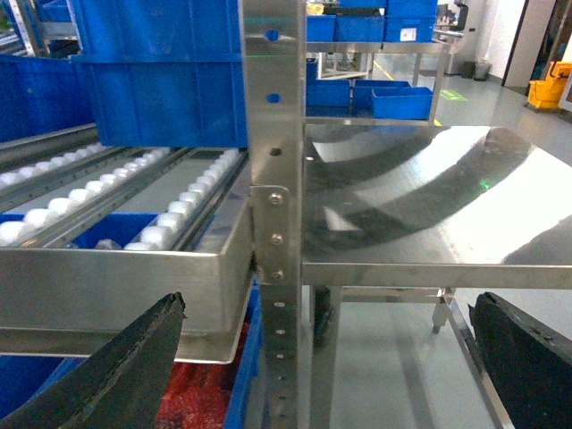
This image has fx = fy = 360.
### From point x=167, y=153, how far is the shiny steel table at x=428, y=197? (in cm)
49.5

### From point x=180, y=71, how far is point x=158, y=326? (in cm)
65.9

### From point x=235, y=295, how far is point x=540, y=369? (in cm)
24.5

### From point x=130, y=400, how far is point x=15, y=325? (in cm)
28.0

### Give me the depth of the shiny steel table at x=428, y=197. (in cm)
60.7

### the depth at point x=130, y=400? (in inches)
2.8

